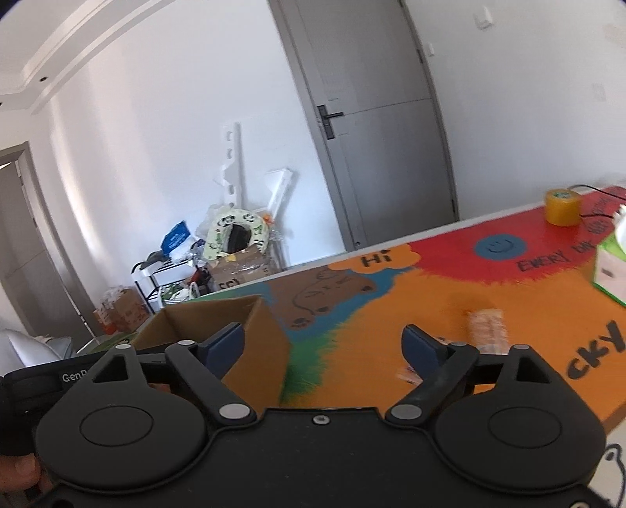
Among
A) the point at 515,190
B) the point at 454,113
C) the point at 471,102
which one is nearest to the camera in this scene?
the point at 515,190

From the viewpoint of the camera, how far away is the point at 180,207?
1903 millimetres

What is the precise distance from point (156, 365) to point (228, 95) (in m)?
1.95

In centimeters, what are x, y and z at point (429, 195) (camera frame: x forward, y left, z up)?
(190.7, -74.5, 43.5)

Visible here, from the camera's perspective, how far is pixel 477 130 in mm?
1280

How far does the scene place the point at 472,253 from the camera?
1.402ft

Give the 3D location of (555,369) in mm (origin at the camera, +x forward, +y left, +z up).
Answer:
(199, -225, -107)

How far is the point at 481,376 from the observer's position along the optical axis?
78 millimetres

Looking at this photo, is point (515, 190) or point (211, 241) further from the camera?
point (211, 241)

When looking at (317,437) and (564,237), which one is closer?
(317,437)

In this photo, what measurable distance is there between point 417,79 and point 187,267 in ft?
6.73

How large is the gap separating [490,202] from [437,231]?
3.736 feet

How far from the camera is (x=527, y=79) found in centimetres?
71.2

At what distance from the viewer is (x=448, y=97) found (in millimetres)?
1440

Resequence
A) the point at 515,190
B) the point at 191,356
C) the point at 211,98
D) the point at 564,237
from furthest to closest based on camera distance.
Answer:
the point at 211,98 → the point at 515,190 → the point at 564,237 → the point at 191,356

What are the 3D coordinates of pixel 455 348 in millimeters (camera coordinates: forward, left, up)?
(88, -45, -31)

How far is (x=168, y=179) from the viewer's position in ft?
5.96

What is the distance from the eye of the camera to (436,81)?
4.938 ft

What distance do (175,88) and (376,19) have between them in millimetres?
1406

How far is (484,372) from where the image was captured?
7.7 centimetres

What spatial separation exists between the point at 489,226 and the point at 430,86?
5.147 feet

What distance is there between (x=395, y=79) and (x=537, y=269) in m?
1.71

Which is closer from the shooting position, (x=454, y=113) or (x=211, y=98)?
(x=454, y=113)
